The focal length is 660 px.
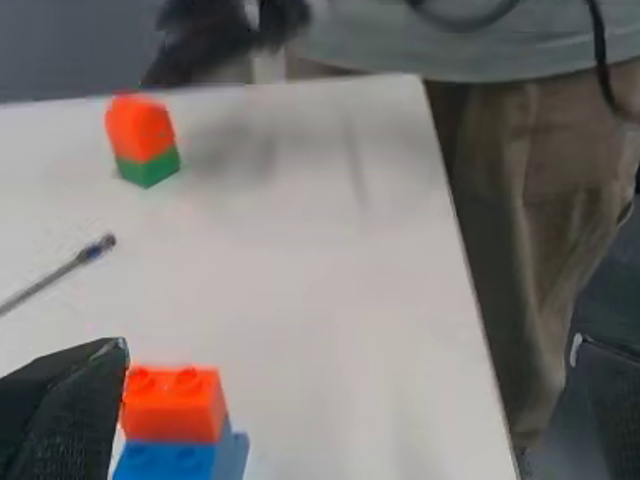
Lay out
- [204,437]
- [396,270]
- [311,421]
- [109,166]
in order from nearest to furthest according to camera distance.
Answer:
1. [204,437]
2. [311,421]
3. [396,270]
4. [109,166]

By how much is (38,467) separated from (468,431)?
0.664 feet

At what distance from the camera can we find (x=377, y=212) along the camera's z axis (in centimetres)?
38.3

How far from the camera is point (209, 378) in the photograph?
19.8cm

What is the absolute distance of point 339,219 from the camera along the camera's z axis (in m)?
0.380

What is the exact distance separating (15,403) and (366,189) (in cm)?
34.6

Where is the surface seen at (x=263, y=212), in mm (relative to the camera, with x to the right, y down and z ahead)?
(-34, -15, 393)

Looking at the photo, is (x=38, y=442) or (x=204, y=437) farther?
(x=204, y=437)

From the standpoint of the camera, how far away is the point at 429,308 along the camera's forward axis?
1.008 ft

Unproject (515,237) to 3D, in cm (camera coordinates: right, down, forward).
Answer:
(20.3, -0.1, 69.9)

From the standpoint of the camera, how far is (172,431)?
0.196 m

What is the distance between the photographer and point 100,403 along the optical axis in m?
0.089

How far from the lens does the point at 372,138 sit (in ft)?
1.534

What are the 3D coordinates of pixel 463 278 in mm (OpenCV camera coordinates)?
(70, 20, 324)

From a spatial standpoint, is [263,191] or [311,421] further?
[263,191]

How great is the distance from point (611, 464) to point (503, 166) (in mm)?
577

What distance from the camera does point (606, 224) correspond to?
0.696 meters

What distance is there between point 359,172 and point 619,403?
343 millimetres

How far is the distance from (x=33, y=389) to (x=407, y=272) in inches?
10.69

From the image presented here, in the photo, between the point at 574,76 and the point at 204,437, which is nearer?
the point at 204,437

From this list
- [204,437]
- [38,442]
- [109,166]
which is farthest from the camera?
[109,166]

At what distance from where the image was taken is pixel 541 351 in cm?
80.7

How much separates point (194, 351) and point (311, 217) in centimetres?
12.4
